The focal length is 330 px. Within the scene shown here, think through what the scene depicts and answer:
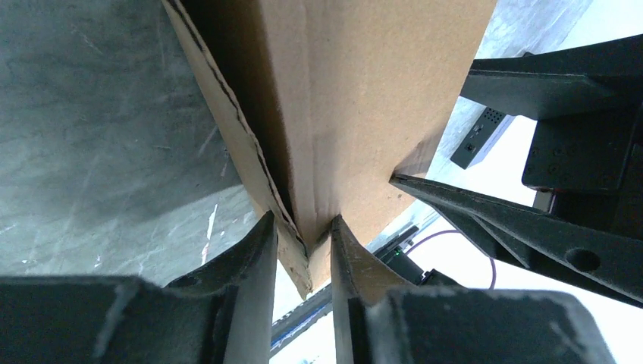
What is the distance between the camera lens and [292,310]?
373mm

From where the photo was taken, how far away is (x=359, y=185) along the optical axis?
0.442 feet

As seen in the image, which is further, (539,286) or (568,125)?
(539,286)

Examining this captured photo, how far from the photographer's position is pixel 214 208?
0.154m

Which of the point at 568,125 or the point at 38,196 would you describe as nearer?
the point at 38,196

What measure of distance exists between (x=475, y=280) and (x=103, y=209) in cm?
82.1

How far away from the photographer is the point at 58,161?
90mm

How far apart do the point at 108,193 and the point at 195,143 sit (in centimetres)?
3.3

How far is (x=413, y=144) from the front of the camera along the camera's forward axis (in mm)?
144

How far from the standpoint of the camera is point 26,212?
93 mm

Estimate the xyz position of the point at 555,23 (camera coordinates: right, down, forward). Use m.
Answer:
(0.292, -0.199, 0.402)

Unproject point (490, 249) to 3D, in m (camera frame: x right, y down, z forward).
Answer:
(0.092, 0.035, 0.177)

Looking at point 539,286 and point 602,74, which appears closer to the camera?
point 602,74

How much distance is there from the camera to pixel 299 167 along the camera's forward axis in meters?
0.096

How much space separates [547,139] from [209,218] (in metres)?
0.180

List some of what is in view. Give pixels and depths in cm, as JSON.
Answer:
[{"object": "cardboard", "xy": [365, 91], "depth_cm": 9.5}]

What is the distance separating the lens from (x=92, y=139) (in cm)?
9.3

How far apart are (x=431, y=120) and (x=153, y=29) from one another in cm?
10.8
